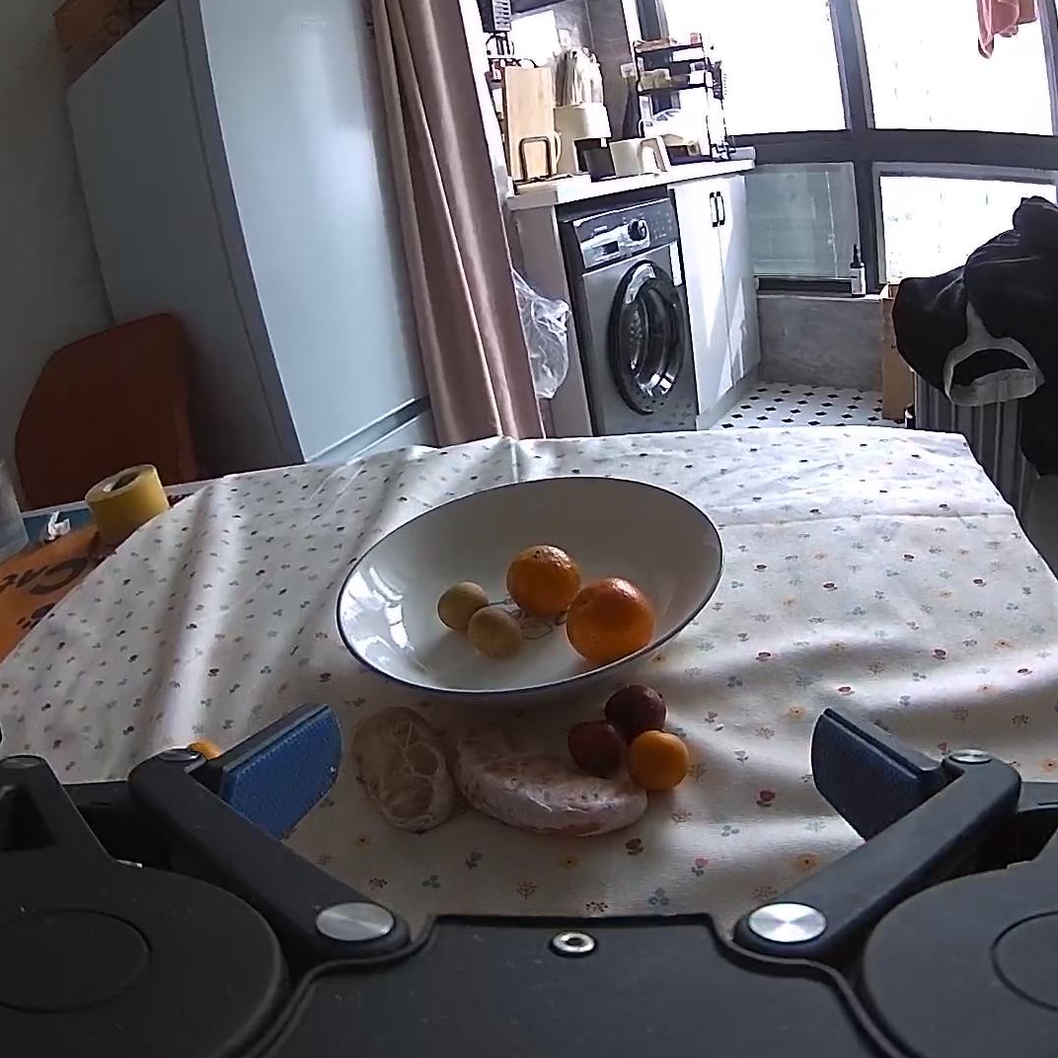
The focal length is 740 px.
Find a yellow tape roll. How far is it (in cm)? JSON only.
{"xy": [126, 499], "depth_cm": 60.1}
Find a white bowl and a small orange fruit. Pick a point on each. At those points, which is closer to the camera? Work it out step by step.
White bowl: at (631, 530), depth ≈ 43.6 cm
Small orange fruit: at (609, 615), depth ≈ 33.9 cm
Compare the depths: 33.9 < 43.6
Closer to the camera: small orange fruit
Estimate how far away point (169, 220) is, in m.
1.040
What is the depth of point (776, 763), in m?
0.288
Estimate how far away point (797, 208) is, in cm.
262.8
